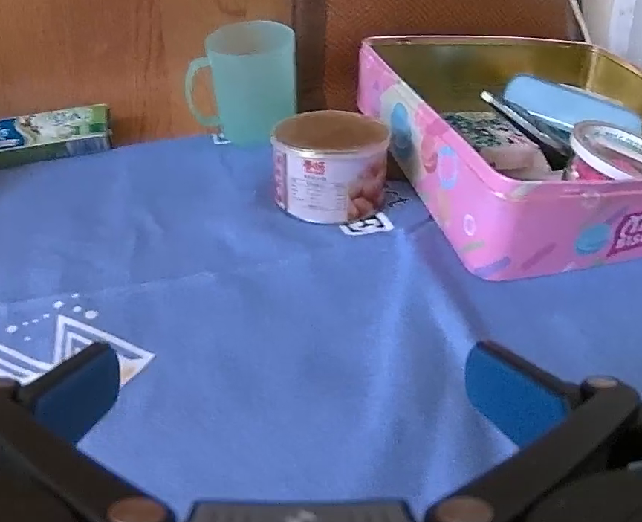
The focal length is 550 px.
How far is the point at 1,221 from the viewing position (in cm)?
39.5

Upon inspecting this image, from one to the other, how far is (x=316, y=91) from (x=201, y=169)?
17.4 centimetres

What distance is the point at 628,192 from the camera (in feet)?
1.043

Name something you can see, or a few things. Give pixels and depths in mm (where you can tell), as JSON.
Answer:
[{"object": "can", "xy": [331, 175], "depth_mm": 375}, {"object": "tape roll", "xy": [617, 149]}, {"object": "toothpaste box", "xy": [24, 137], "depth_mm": 470}, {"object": "pink macaron biscuit tin", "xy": [612, 220], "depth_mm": 329}, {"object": "green mug", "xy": [246, 78], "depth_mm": 470}, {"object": "light blue pouch", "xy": [569, 100], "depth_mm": 477}]

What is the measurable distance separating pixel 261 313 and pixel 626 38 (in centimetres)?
64.4

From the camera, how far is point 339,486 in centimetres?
23.2

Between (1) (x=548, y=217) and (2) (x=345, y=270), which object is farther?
(2) (x=345, y=270)

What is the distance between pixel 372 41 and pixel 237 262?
0.301 m

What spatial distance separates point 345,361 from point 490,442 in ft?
0.285

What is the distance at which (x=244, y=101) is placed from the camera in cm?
48.5

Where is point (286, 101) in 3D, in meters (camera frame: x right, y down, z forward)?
(-0.032, -0.148, 0.502)

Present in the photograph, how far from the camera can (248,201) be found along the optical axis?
0.419 metres

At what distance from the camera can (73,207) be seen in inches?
16.28

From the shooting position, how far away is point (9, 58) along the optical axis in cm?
48.1

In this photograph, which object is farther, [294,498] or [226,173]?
[226,173]

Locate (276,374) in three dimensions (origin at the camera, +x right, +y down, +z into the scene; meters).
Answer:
(-0.023, 0.059, 0.283)

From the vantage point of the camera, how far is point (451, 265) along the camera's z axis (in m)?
0.355

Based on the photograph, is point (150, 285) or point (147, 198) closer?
point (150, 285)
